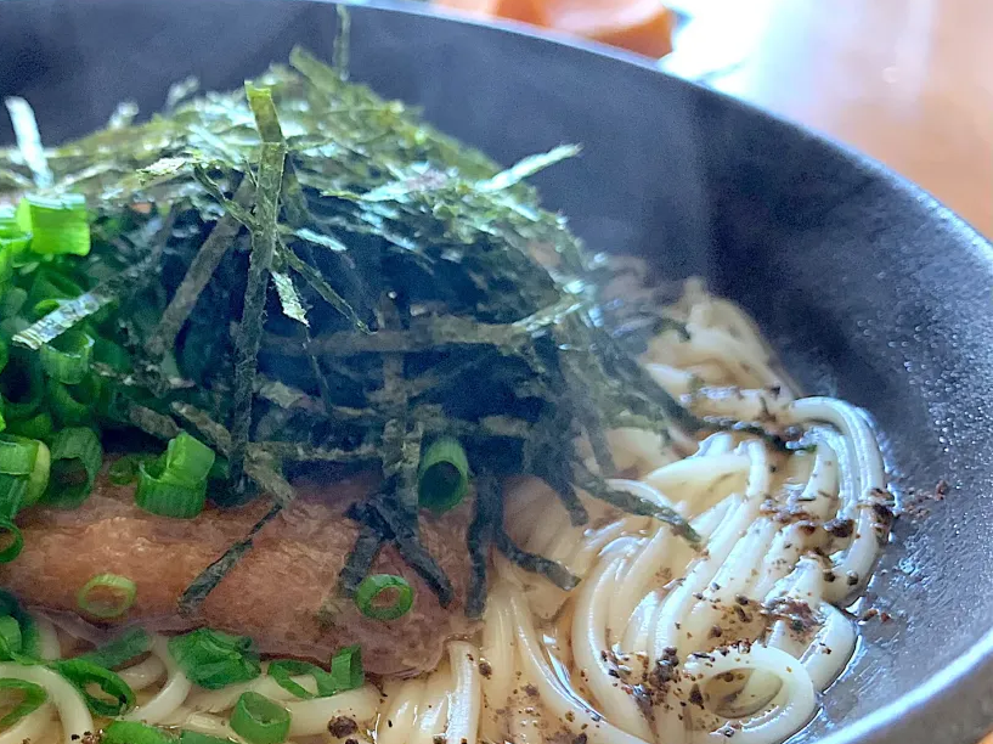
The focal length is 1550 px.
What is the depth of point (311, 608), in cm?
18.4
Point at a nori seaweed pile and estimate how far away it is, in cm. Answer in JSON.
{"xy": [344, 300], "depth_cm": 19.0}
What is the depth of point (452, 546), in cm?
19.2
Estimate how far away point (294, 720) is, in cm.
18.1
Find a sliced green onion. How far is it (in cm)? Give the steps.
Position in the image: (215, 658)
Edges: (168, 647), (259, 666)
Apparent size = sqrt((259 - 168)^2 + (666 - 647)^2) = 93 px
Actual size: about 1.1 cm
Depth = focal length * actual size / apparent size = 1550 * 1.1 / 93 = 18.3 cm
